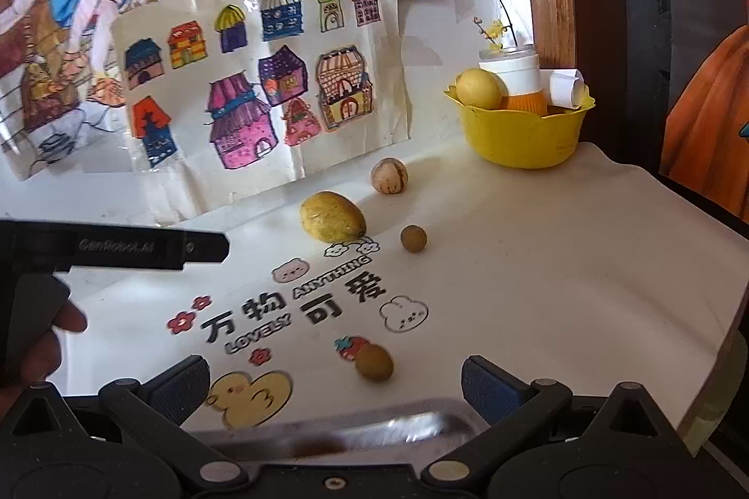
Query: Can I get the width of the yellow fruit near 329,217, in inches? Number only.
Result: 2.6
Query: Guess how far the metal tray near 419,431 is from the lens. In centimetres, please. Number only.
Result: 22.7
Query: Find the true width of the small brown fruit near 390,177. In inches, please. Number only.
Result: 1.8
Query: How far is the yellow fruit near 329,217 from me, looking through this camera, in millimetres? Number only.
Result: 399
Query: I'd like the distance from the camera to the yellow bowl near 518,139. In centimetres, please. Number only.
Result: 42.8
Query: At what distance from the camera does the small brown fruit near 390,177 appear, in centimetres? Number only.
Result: 47.2
